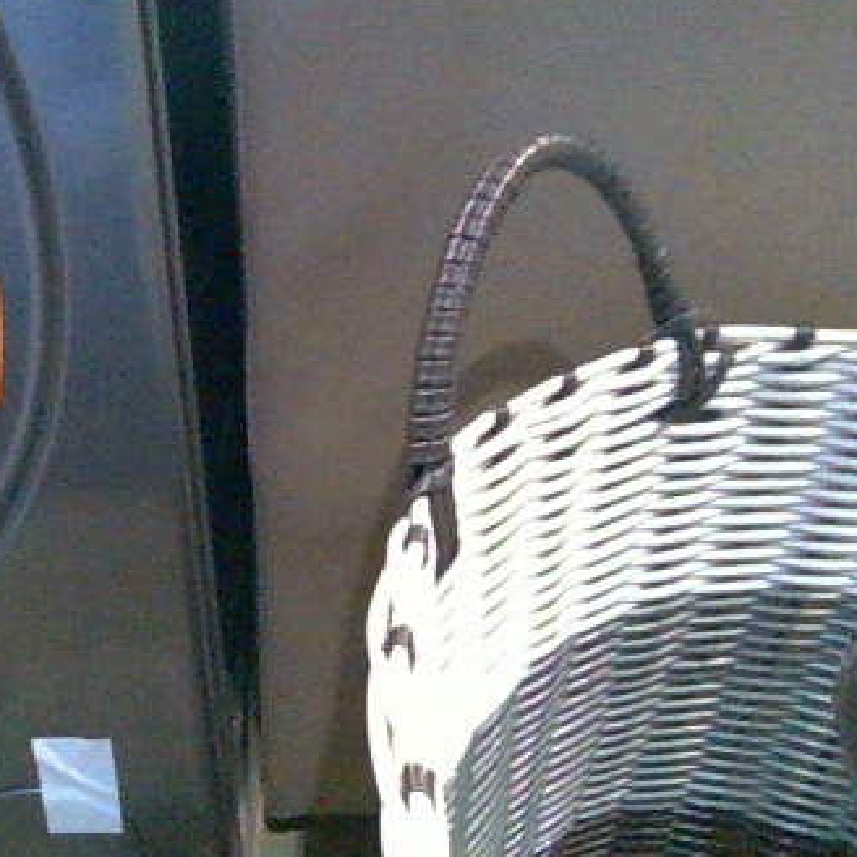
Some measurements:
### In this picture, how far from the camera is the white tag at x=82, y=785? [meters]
Roughly 0.523 m

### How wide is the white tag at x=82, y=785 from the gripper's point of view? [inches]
Roughly 1.6 in

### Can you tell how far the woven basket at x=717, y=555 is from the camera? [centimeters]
Roughly 41.5 cm

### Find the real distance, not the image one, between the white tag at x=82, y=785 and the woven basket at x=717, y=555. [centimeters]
Roughly 32.4 cm

